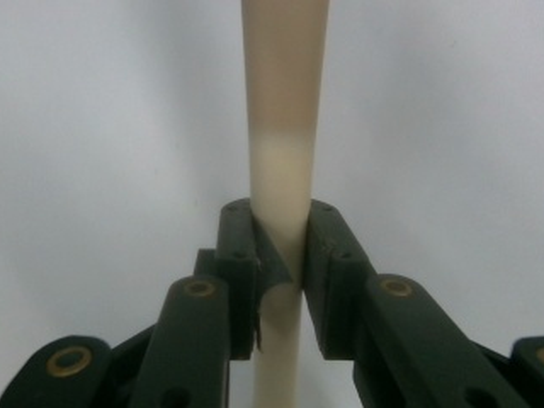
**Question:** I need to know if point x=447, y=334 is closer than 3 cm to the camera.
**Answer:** No.

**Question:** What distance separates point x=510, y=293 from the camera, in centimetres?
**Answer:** 16.3 cm.

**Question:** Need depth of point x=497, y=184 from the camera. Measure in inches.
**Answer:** 6.5 in.

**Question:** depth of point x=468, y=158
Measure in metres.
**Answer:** 0.165 m.

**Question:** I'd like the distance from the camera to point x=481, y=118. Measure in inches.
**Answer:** 6.6 in.

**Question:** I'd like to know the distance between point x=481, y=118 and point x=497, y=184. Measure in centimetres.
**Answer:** 2.9 cm.

